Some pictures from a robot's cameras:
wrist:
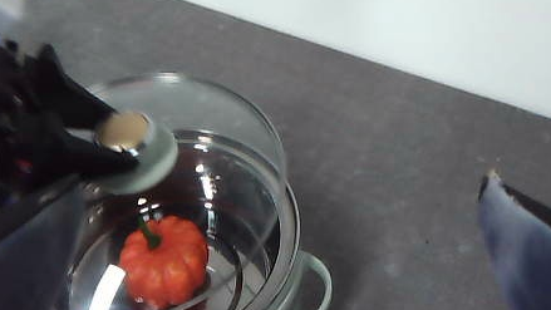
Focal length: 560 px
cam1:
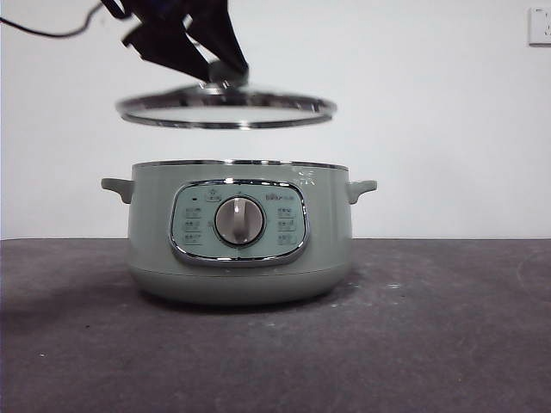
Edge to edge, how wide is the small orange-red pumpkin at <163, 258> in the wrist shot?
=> Roughly 3.0 inches.
